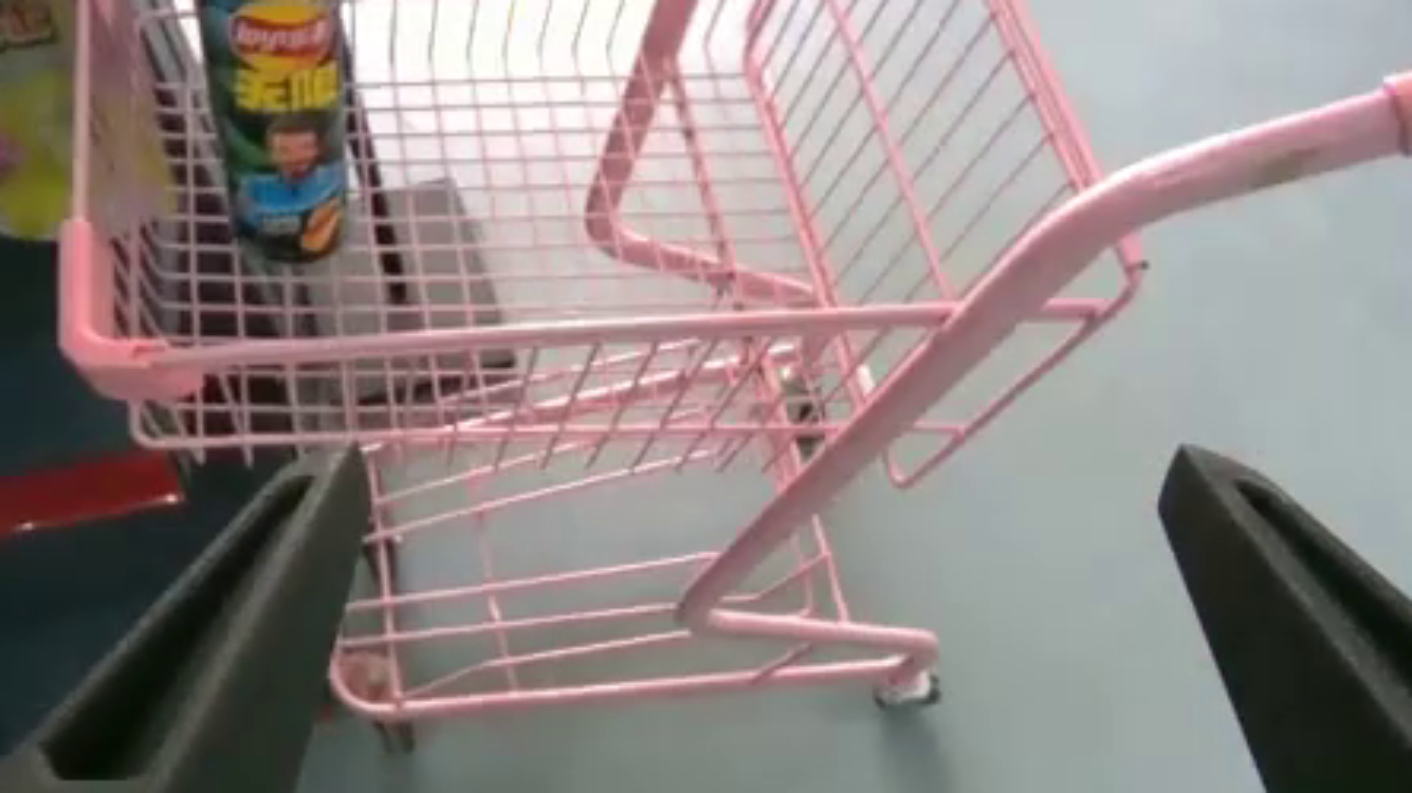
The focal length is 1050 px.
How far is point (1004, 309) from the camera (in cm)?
42.3
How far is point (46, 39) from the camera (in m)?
0.610
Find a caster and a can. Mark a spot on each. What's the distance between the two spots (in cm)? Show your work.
Caster: pixel (899, 699), depth ≈ 112.3 cm
Can: pixel (274, 153), depth ≈ 51.9 cm
Offset across the image ≈ 57.6 cm
Depth offset = 112.3 - 51.9 = 60.4 cm
Straight-line distance = √(offset across the image² + depth offset²) = √(57.6² + 60.4²) = 83.5 cm
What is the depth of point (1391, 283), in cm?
150.2
